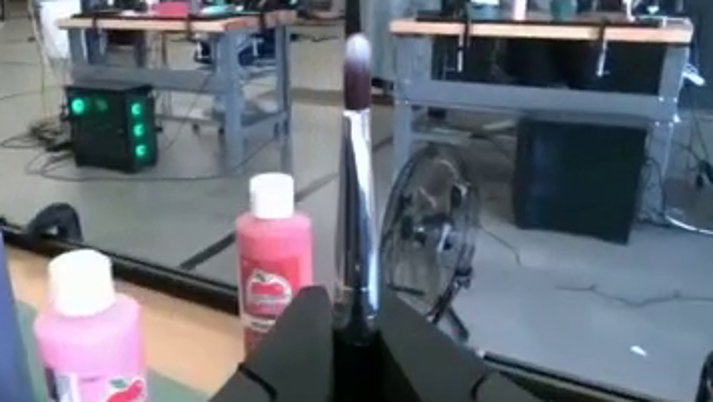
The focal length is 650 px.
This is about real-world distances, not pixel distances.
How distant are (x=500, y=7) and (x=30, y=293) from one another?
2.780m

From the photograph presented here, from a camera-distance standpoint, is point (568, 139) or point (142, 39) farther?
point (142, 39)

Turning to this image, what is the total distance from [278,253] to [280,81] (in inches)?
142.20

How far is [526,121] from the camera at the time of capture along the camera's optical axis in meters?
2.799

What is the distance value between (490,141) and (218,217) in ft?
4.718

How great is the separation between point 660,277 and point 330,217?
1354 millimetres

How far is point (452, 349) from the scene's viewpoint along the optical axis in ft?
0.270

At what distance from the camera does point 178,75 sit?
3.582 metres

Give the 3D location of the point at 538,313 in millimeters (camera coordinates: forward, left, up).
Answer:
(2258, -603, -377)

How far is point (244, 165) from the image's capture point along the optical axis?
147.46 inches

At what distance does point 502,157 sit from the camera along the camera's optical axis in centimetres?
341.8

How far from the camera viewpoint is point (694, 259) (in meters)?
2.665

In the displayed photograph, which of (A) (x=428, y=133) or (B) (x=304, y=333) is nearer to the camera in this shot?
(B) (x=304, y=333)

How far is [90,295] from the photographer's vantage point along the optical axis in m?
0.283

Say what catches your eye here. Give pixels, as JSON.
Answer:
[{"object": "thin brush", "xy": [356, 193]}]

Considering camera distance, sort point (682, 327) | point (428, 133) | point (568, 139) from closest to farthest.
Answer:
point (682, 327), point (568, 139), point (428, 133)

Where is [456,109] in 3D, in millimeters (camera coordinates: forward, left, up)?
(3195, -468, 442)

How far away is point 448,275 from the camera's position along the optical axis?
1.883 m
